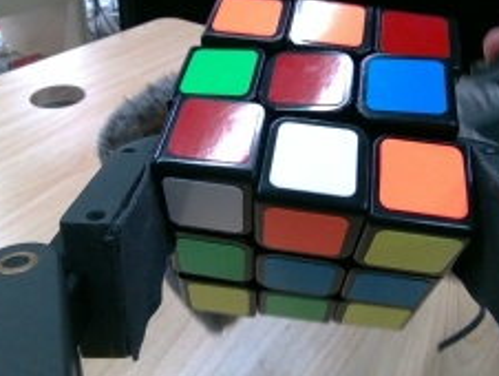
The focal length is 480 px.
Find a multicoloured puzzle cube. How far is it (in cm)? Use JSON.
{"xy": [312, 162], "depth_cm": 8.8}
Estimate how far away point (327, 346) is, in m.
0.239
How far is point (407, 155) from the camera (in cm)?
9.0
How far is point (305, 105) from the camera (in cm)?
9.7
